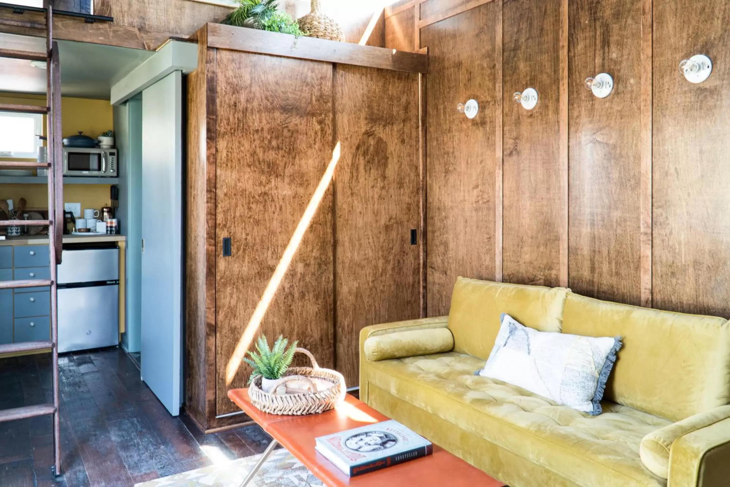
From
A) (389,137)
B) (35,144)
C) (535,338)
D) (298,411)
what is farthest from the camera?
(35,144)

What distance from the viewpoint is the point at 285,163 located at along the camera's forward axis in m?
3.64

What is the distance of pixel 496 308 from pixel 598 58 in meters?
1.37

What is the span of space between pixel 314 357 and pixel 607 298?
1791 mm

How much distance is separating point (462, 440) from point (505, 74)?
84.2 inches

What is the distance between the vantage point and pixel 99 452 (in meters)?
3.12

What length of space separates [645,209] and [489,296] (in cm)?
91

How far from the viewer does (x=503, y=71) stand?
3555 millimetres

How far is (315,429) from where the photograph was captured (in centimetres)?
224

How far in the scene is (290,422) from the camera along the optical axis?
2.30m

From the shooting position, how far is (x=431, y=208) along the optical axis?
4184 millimetres

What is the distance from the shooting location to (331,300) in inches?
151

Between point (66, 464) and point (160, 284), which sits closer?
point (66, 464)

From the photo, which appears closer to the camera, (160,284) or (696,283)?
(696,283)

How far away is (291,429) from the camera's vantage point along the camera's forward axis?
7.32 feet

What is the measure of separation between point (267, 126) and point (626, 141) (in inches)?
78.1

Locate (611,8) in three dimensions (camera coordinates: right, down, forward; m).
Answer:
(1.20, -1.15, 2.91)

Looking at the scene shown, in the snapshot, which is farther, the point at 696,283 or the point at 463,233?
the point at 463,233

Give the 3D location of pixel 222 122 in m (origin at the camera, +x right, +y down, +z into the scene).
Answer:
(-0.82, -0.69, 3.41)

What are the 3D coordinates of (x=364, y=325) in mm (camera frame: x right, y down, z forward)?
(-1, 554, 4016)

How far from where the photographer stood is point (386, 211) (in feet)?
13.4

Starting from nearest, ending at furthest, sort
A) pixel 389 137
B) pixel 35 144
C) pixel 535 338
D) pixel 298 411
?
pixel 298 411, pixel 535 338, pixel 389 137, pixel 35 144

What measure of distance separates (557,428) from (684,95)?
1559 mm
